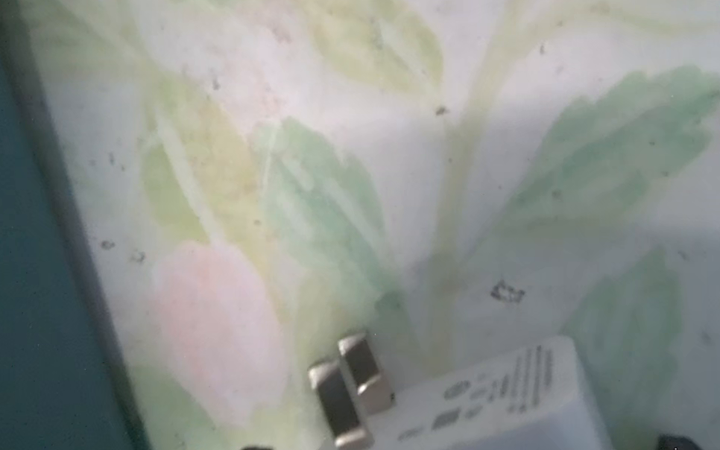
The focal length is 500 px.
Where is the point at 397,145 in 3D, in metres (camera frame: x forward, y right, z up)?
(0.100, 0.008, 0.015)

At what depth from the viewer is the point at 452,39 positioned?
0.092 meters

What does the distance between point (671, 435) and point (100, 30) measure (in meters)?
0.142

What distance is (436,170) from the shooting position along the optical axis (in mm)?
98

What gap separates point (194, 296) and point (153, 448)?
3.7 cm

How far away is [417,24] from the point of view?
0.094 m

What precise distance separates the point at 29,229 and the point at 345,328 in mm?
69

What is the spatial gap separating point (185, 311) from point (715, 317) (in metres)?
0.110

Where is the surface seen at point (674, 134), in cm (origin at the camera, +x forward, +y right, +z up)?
(8.1, 5.6, 1.5)

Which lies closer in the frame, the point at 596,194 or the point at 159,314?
the point at 596,194

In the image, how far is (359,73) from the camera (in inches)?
3.94

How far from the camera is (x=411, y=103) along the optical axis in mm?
97

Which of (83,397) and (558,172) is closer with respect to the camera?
(558,172)

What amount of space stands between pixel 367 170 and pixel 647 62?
0.057 m

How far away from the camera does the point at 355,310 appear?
10.8cm

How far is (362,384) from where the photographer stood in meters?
0.106

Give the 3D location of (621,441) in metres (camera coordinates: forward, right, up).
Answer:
(0.093, 0.050, -0.039)

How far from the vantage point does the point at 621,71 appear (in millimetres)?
82

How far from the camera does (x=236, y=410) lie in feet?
0.403

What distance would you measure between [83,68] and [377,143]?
2.82 inches

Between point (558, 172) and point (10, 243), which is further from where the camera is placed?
point (10, 243)
